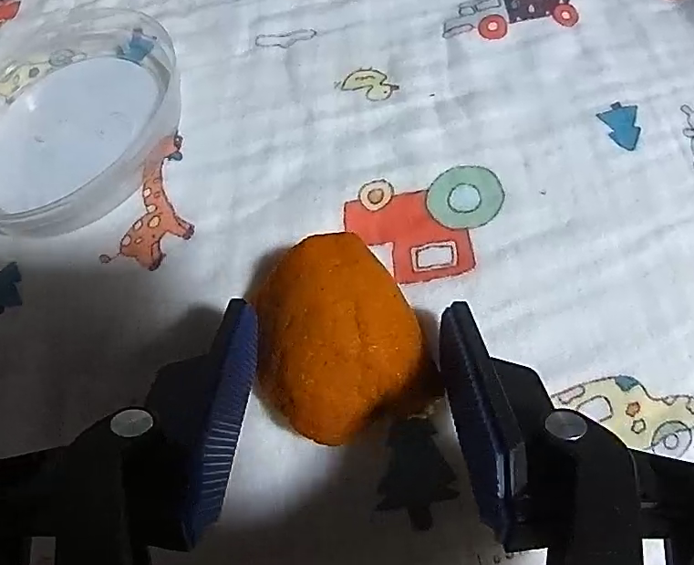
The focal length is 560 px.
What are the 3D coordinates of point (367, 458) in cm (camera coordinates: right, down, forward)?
(0.5, 4.0, 12.4)

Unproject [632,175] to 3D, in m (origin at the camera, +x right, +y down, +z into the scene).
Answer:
(0.083, -0.028, 0.147)

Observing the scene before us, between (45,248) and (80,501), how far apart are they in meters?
0.115

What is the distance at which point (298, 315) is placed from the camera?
4.79 inches

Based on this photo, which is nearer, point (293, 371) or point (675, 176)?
point (293, 371)

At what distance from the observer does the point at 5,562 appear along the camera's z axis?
0.062 metres

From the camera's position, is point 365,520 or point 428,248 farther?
point 428,248

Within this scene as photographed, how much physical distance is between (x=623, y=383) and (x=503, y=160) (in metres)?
0.071

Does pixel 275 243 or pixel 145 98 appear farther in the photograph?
pixel 145 98

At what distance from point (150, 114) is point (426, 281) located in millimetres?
109

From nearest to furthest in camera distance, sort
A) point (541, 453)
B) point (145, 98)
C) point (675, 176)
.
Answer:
point (541, 453) < point (675, 176) < point (145, 98)

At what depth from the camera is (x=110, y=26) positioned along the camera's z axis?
0.666 feet

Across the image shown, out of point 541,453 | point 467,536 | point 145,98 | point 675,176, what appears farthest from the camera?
point 145,98

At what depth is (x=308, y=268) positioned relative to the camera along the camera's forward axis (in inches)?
4.93

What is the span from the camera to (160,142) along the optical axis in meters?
0.171

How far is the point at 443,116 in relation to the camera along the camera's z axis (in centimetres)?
16.3

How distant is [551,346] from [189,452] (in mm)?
88

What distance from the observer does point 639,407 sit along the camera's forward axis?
12.0cm

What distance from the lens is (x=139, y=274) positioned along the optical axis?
0.151 metres

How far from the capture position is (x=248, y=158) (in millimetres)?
164

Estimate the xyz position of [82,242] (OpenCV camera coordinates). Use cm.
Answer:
(-8.0, -1.0, 15.7)

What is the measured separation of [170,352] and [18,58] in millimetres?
161
